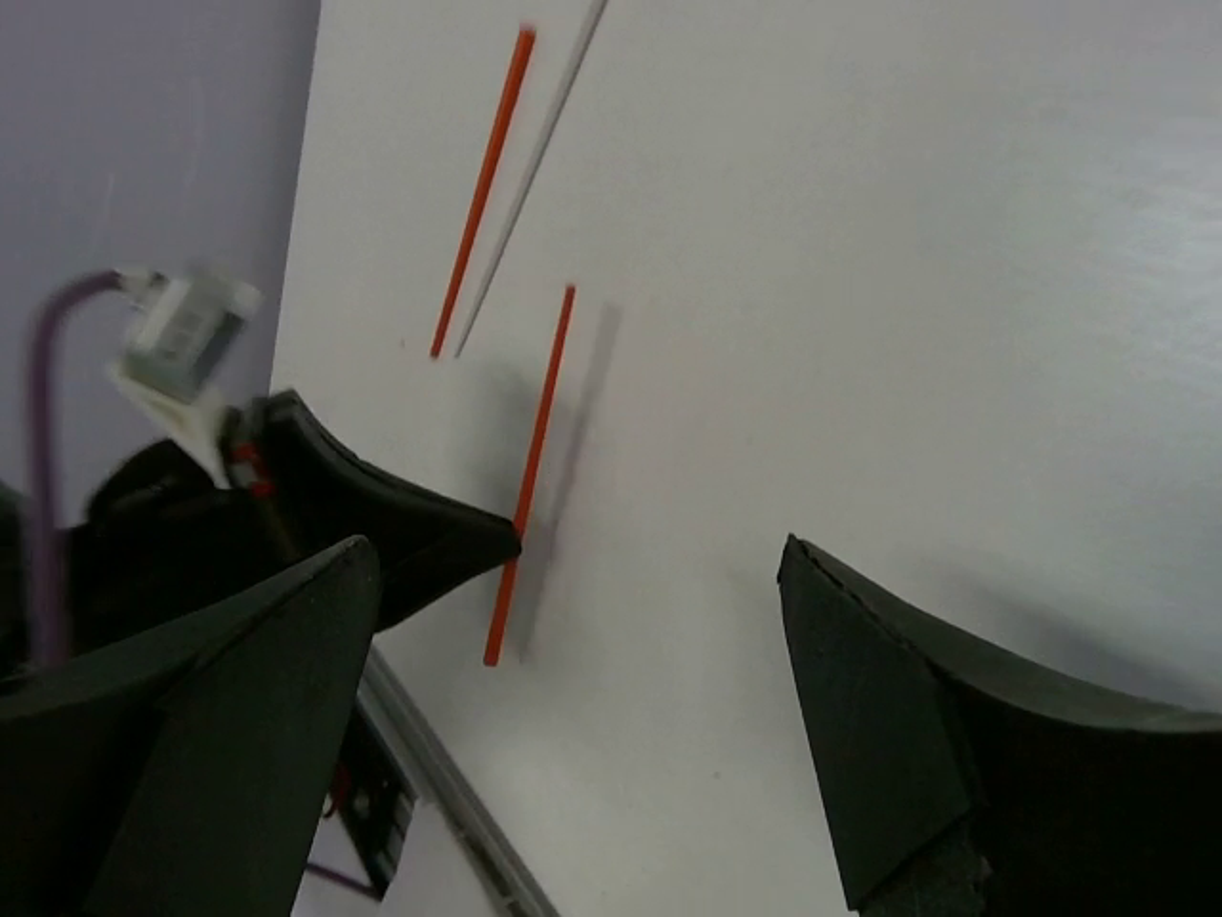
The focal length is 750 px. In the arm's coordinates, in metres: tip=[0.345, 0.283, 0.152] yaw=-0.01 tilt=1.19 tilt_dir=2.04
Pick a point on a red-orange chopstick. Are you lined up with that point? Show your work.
Red-orange chopstick: at (524, 46)
Going straight down, the gripper lands at: (902, 547)
Offset right in the picture ≈ -0.190 m
Offset up in the picture ≈ 0.254 m
Picture right, in the arm's axes = (cos(yaw), sin(yaw)) = (cos(-0.01), sin(-0.01)) = (1.000, -0.010)
Picture up, in the arm's axes = (-sin(yaw), cos(yaw)) = (0.010, 1.000)
Move = offset right × picture right + offset up × picture up = -0.190 × (1.000, -0.010) + 0.254 × (0.010, 1.000) = (-0.187, 0.256) m
Goal = tip + move = (0.345, 0.283) + (-0.187, 0.256) = (0.158, 0.539) m
Length of the move = √((-0.187)² + 0.256²) = 0.317 m
Lined up (within 0.02 m)? 0.317 ≥ 0.02, so no
